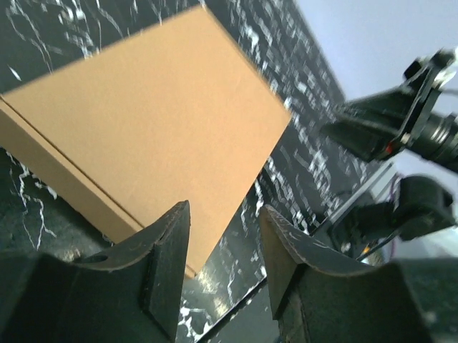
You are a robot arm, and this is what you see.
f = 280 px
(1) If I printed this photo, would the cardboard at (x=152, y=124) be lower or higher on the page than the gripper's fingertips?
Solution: The cardboard at (x=152, y=124) is higher in the photo.
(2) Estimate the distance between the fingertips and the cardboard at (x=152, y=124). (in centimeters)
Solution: Looks like 12.2 cm.
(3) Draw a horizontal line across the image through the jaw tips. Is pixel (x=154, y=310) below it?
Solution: Yes.
